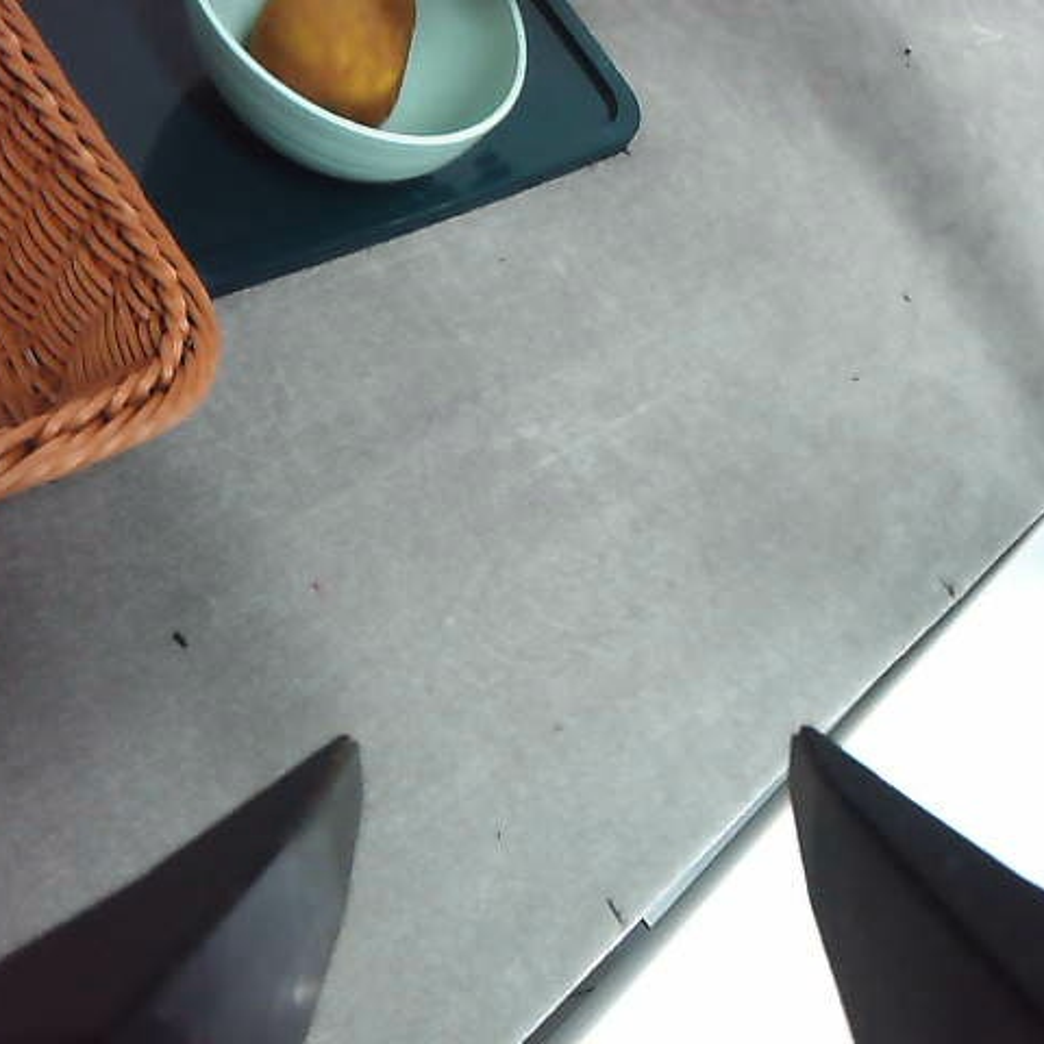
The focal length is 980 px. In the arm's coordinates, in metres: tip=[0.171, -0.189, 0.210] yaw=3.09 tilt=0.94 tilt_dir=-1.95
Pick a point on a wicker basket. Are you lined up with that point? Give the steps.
Wicker basket: pixel (44, 331)
Where the gripper would land if it went straight down: (313, 940)
Gap right in the picture ~ -0.102 m
Gap up in the picture ~ 0.156 m
Picture right, in the arm's axes = (cos(yaw), sin(yaw)) = (cos(3.09), sin(3.09)) = (-0.999, 0.052)
Picture up, in the arm's axes = (-sin(yaw), cos(yaw)) = (-0.052, -0.999)
Move = gap right * picture right + gap up * picture up = -0.102 * (-0.999, 0.052) + 0.156 * (-0.052, -0.999) = (0.094, -0.161) m
New position = tip + move = (0.171, -0.189) + (0.094, -0.161) = (0.265, -0.350) m
Distance to move = sqrt(0.094**2 + (-0.161)**2) = 0.186 m
Lined up (within 0.02 m)? 0.186 >= 0.02, so no
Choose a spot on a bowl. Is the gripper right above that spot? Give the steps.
Bowl: pixel (464, 77)
Where the gripper would land if it went straight down: (313, 940)
Gap right in the picture ~ 0.009 m
Gap up in the picture ~ 0.303 m
Picture right, in the arm's axes = (cos(yaw), sin(yaw)) = (cos(3.09), sin(3.09)) = (-0.999, 0.052)
Picture up, in the arm's axes = (-sin(yaw), cos(yaw)) = (-0.052, -0.999)
Move = gap right * picture right + gap up * picture up = 0.009 * (-0.999, 0.052) + 0.303 * (-0.052, -0.999) = (-0.025, -0.302) m
New position = tip + move = (0.171, -0.189) + (-0.025, -0.302) = (0.146, -0.491) m
Distance to move = sqrt((-0.025)**2 + (-0.302)**2) = 0.303 m
Lined up (within 0.02 m)? 0.303 >= 0.02, so no
